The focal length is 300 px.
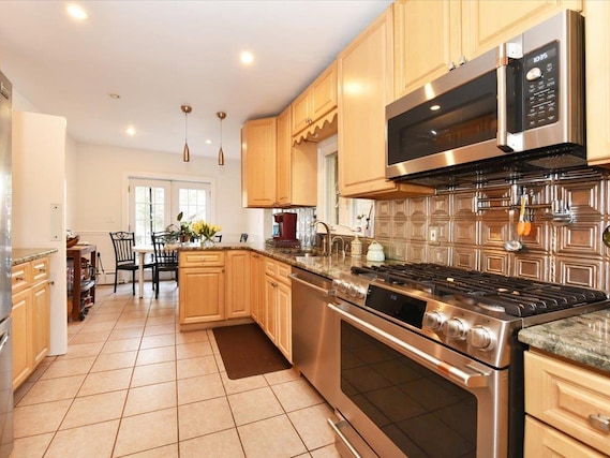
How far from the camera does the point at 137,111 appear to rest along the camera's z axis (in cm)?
357

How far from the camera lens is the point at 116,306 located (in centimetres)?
386

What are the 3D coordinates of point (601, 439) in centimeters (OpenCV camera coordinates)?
(64, 45, 67)

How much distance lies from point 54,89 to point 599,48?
13.5 feet

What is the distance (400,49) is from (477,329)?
144 cm

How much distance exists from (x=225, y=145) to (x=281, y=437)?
15.0 feet

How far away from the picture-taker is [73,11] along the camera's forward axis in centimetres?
184

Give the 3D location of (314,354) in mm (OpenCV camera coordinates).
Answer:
(56, 793, 1871)

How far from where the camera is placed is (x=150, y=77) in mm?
2736

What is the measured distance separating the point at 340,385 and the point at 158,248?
3857mm

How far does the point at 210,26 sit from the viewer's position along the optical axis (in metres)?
2.03

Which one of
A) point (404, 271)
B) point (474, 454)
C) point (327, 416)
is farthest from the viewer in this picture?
point (327, 416)

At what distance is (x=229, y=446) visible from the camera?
149 cm

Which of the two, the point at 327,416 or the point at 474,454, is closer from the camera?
the point at 474,454

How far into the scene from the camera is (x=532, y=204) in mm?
1352

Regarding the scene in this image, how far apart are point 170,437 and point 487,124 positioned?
6.86 ft

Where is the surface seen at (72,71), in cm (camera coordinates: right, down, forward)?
(-213, -144, 259)

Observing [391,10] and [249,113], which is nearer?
[391,10]

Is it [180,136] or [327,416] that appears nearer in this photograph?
[327,416]

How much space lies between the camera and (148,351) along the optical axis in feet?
8.36

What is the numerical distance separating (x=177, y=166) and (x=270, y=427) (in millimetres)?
5295

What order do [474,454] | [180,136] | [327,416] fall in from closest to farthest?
[474,454]
[327,416]
[180,136]

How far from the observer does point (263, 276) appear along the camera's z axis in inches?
112
